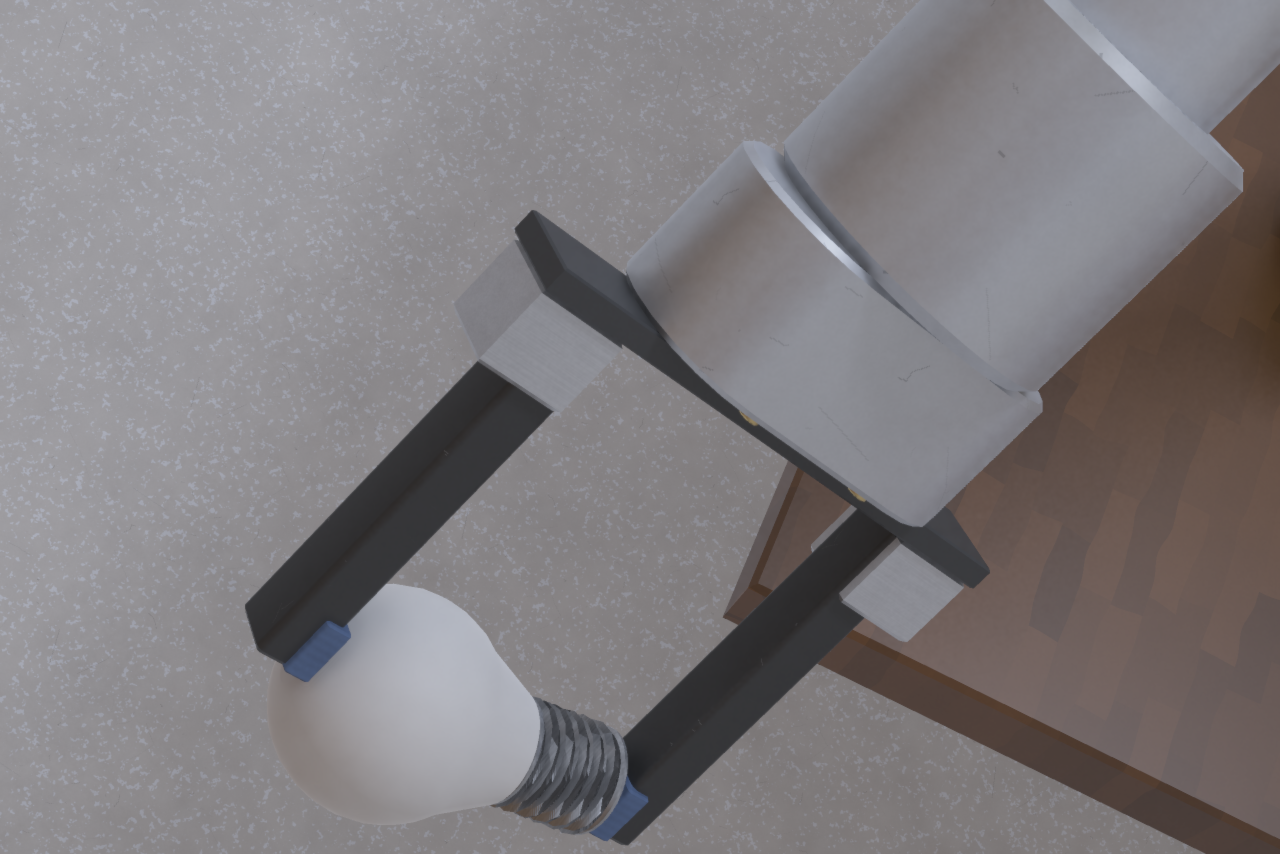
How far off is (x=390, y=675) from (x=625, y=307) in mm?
91

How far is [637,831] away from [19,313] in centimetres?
100.5

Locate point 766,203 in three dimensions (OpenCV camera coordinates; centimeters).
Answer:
(2.4, -4.2, 49.8)

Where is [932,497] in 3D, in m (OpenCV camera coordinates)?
(0.059, 0.014, 0.535)

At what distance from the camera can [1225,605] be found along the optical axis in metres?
0.813

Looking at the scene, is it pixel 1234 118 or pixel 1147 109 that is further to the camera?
pixel 1234 118

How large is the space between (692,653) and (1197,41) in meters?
1.069

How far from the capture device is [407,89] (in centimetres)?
164.0

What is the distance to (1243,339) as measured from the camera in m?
0.854

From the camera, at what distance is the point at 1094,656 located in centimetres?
79.4

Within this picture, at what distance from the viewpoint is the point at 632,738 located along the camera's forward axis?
0.587m

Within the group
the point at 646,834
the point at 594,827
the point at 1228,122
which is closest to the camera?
the point at 594,827

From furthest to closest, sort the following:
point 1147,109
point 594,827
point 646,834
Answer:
1. point 646,834
2. point 594,827
3. point 1147,109

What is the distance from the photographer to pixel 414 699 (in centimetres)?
53.0

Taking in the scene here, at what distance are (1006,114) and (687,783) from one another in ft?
0.578

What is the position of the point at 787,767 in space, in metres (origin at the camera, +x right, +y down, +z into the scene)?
(0.085, 0.196, 1.526)

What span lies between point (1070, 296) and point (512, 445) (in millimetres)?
111

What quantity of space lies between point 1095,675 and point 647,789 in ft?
0.820

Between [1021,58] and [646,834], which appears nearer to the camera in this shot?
[1021,58]

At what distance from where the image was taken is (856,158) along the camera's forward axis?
50.0cm

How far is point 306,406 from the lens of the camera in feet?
5.046

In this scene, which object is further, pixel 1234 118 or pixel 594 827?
pixel 1234 118

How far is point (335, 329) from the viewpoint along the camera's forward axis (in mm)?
1562
